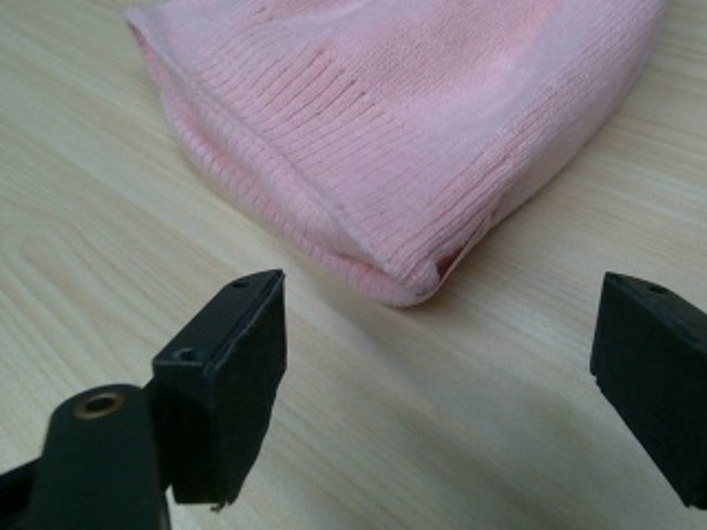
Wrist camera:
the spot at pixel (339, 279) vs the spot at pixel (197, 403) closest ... the spot at pixel (197, 403)
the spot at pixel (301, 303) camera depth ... 15.2 cm
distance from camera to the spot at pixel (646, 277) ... 12.9 cm
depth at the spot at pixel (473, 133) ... 13.6 cm
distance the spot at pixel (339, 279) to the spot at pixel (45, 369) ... 9.9 cm
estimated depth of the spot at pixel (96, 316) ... 16.8 cm
